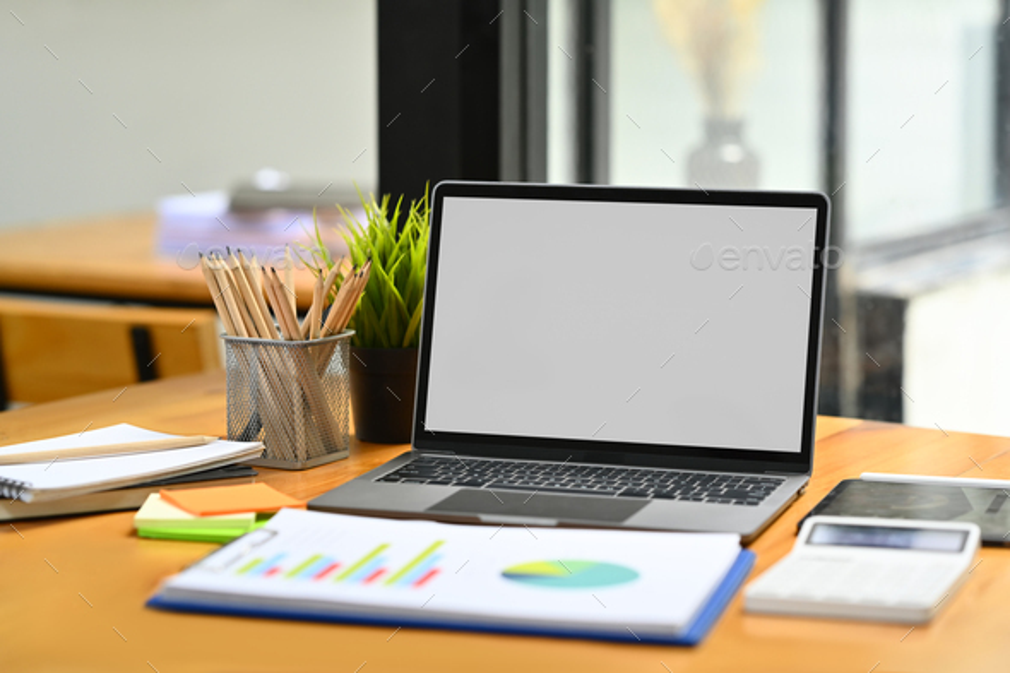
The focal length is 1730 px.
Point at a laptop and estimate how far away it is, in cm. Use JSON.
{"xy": [611, 362], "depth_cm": 126.1}
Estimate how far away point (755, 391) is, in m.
1.22
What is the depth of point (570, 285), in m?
1.28
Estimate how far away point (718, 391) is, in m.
1.23
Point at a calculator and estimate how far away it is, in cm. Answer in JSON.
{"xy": [868, 569], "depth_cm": 98.3}
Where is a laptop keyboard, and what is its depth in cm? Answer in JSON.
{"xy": [589, 480], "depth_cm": 119.1}
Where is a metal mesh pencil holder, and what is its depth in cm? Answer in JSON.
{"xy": [290, 398], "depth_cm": 126.2}
